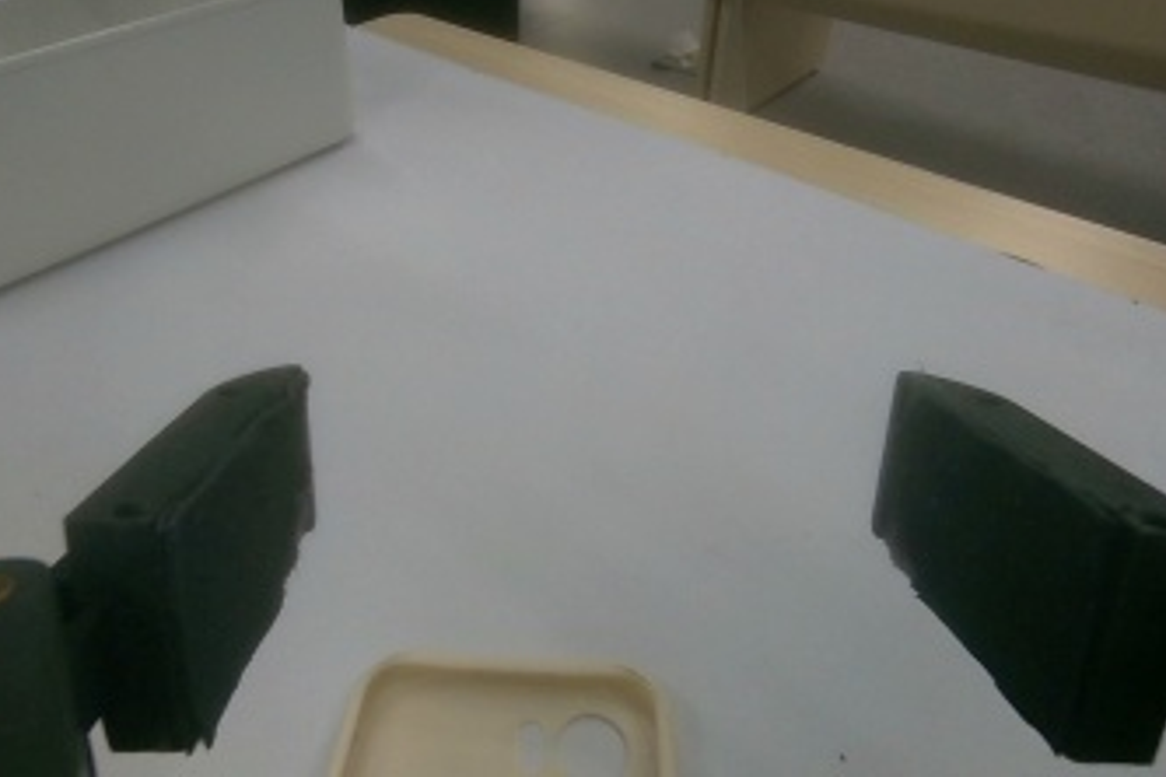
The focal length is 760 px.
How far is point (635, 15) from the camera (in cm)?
258.4
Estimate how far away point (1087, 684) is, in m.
0.065
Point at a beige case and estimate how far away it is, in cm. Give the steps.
Position in the image: (449, 715)
Endpoints: (348, 715), (667, 715)
Size in pixels = 667 - 348 = 319 px
Physical size ≈ 8.2 cm
Distance = focal length * physical size / size in pixels = 760 * 8.2 / 319 = 19.5 cm
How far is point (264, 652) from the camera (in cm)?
21.4
